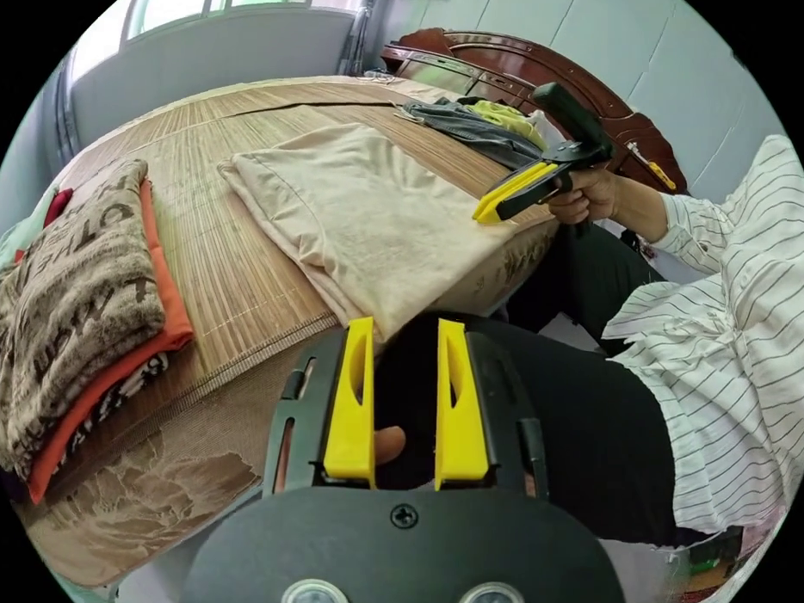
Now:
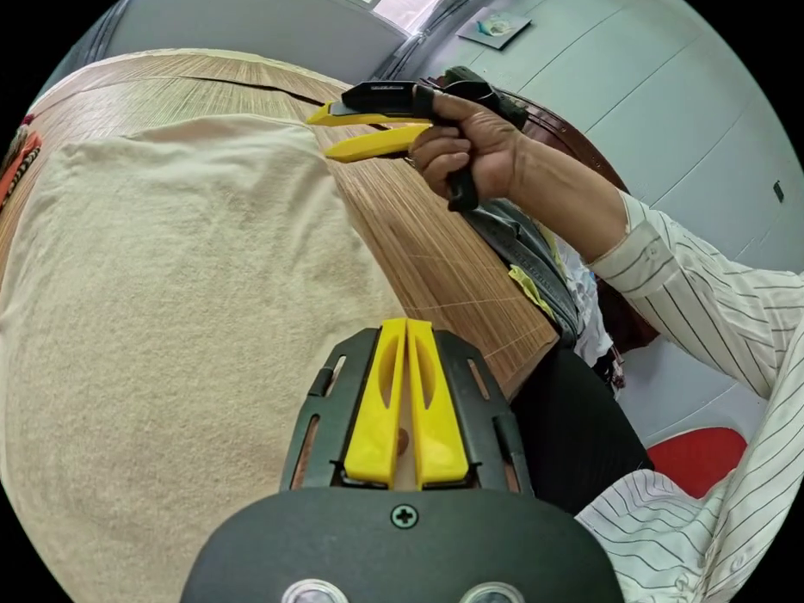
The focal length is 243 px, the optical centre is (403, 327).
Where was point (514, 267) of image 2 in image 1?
[518, 171]
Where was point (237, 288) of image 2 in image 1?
[392, 192]
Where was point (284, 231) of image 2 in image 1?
[393, 173]
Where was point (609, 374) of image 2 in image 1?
[636, 245]
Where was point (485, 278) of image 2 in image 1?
[498, 180]
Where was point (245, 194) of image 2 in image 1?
[368, 162]
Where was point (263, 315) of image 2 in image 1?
[407, 198]
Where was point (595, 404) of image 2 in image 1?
[602, 242]
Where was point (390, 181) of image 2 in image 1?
[415, 140]
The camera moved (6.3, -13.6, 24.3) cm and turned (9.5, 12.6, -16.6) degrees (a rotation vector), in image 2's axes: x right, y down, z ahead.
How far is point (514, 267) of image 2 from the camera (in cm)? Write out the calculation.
In image 1: (518, 171)
Lens distortion: too large to triangulate
Depth ≈ 52.0 cm
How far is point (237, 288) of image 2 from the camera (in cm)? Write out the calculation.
In image 1: (392, 192)
Lens distortion: too large to triangulate
Depth ≈ 13.3 cm
